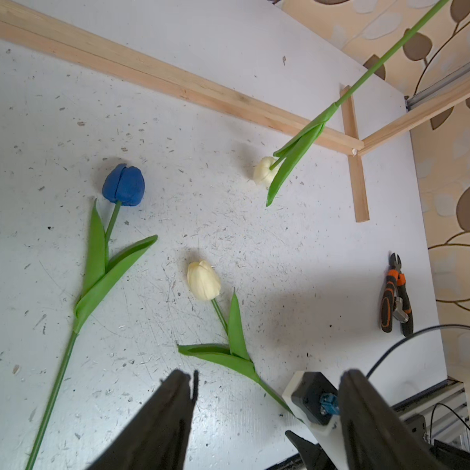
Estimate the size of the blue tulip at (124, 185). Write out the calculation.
Real span: about 3.8 cm
Edge pixels: (119, 201), (131, 166)
Span in pixels = sqrt((131 - 119)^2 + (201 - 166)^2) = 37 px
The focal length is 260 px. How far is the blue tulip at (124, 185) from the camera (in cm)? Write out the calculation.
Depth = focal length * real span / span in pixels = 260 * 3.8 / 37 = 26.7 cm
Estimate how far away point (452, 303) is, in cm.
69.1
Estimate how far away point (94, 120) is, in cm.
29.1
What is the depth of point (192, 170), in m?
0.344
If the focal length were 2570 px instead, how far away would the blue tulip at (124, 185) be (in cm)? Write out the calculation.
Depth = focal length * real span / span in pixels = 2570 * 3.8 / 37 = 263.9 cm
